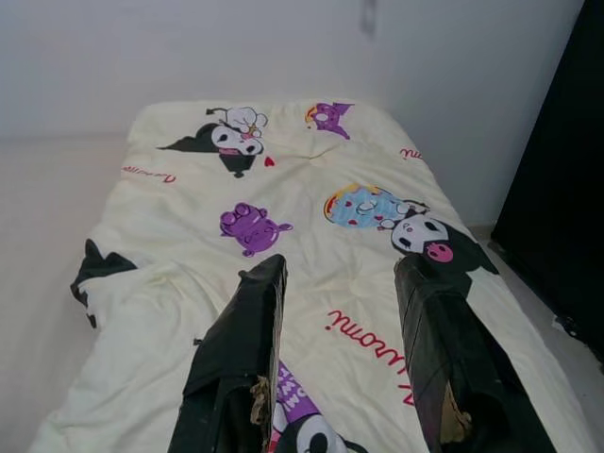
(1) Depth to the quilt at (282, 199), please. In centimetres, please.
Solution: about 65.2 cm
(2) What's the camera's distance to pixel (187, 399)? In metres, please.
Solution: about 0.062 m
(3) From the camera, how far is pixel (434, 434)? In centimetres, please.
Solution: about 7.5 cm
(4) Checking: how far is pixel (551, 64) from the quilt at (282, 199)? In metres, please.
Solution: about 0.791 m
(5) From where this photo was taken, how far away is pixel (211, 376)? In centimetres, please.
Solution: about 6.4 cm
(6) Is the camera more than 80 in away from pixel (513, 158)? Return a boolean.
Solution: false
